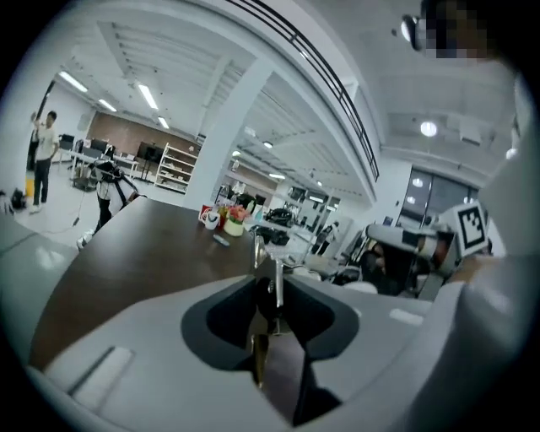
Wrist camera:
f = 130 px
front-most of the point at (335, 254), the point at (379, 236): point at (379, 236)
farther from viewpoint the point at (195, 272) vs the point at (339, 166): point at (339, 166)
nearest pick (the point at (265, 126), the point at (231, 232)): point at (231, 232)
